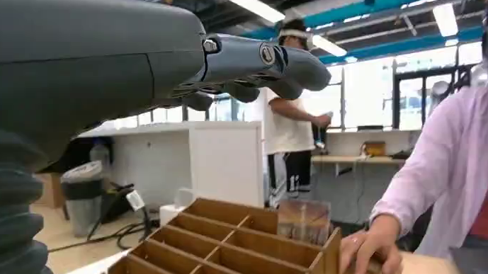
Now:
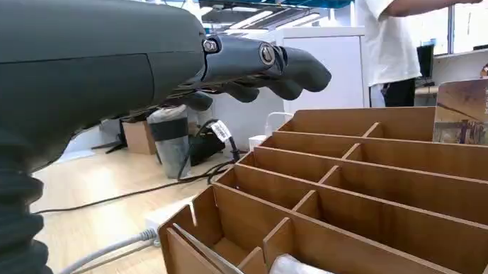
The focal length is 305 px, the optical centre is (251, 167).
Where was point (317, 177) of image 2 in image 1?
[204, 254]
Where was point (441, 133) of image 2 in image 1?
[281, 229]
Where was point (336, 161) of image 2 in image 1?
[218, 243]
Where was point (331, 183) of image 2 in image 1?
[212, 260]
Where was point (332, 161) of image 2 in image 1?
[215, 243]
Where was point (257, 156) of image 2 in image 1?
[165, 233]
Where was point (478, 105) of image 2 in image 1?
[298, 214]
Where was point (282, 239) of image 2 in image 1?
out of view
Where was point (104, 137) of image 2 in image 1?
hidden
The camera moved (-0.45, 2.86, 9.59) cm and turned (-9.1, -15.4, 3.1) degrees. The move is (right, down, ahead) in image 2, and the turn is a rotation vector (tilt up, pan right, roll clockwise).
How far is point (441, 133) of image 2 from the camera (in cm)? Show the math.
Match in image 1: (281, 229)
Lens distortion: small
With the camera's turn undone = (281, 229) rotated by (9.1, 15.4, -3.1) degrees = (369, 178)
Shift in x = 369 - 441 = -72 px
Pixels from centre = 369 - 251 = 118 px
Depth = (focal length × move right - pixels from centre × move ahead) / shift = (305 × (-0.45) - 118 × 9.59) / (-72) = (-137.25 - 1131.62) / (-72) = -1268.87 / (-72) = 17.6 cm
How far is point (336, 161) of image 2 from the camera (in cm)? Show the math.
Match in image 1: (218, 243)
Lens distortion: small
With the camera's turn undone = (218, 243) rotated by (9.1, 15.4, -3.1) degrees = (303, 193)
Shift in x = 303 - 336 = -33 px
Pixels from centre = 303 - 251 = 52 px
Depth = (focal length × move right - pixels from centre × move ahead) / shift = (305 × (-0.45) - 52 × 9.59) / (-33) = (-137.25 - 498.68) / (-33) = -635.93 / (-33) = 19.3 cm
